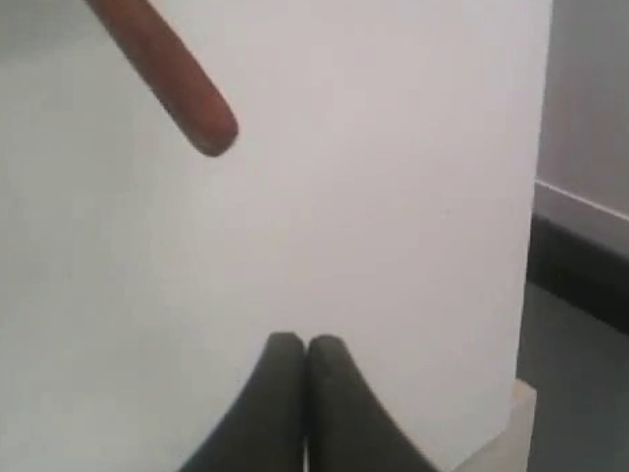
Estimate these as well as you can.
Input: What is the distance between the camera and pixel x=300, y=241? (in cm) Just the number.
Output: 36.0
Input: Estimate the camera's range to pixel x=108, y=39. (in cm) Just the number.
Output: 26.5
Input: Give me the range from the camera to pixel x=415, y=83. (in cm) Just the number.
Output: 37.7
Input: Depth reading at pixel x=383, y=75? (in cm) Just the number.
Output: 36.1
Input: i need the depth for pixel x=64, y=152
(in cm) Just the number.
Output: 26.8
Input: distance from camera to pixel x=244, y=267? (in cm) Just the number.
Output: 34.2
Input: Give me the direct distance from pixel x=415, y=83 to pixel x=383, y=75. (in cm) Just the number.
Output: 2.6
